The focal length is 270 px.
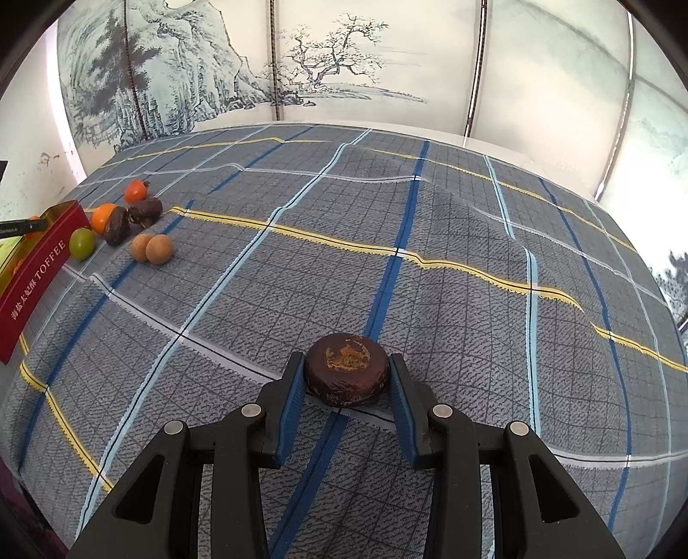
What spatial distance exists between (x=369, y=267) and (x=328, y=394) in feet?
0.308

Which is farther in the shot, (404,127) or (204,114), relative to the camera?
(204,114)

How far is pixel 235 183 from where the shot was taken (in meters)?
0.262

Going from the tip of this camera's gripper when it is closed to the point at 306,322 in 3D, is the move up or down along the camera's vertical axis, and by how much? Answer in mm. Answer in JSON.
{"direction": "up", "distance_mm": 19}

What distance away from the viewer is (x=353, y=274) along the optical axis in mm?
169

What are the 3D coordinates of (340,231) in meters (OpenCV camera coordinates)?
(-0.003, -0.046, 0.200)

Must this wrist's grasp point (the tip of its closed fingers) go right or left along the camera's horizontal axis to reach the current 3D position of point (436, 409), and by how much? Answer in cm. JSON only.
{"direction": "right", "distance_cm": 2.8}

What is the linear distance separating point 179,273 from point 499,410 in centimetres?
22.3

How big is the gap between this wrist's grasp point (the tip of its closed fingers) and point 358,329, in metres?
0.021

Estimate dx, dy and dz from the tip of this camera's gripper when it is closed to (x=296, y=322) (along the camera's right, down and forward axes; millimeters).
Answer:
(-28, -19, 15)

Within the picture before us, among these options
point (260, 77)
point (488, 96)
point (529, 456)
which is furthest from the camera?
point (260, 77)

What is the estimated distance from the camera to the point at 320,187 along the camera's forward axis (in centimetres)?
24.9

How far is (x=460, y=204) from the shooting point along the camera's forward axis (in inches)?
8.15

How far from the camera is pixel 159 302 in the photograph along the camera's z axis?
15.2cm

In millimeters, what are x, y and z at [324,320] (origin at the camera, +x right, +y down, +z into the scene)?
(-12, 16, 146)

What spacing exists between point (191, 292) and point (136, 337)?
0.169ft

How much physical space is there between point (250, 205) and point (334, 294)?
5.31 inches

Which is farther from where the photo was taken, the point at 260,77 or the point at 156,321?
the point at 260,77

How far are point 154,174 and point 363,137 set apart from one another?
0.351 meters

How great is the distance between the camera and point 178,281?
16.6cm

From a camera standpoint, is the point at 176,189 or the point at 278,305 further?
the point at 176,189

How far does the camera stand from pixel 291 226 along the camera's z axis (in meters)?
0.204

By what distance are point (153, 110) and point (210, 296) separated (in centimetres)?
85.8

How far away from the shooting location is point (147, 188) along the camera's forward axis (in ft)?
0.930

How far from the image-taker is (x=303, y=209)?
22.1 cm

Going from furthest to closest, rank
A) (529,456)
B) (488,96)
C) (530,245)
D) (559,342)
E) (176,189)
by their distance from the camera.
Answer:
(488,96) → (176,189) → (530,245) → (559,342) → (529,456)

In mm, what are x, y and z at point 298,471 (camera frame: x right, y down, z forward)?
(-20, 76, 92)
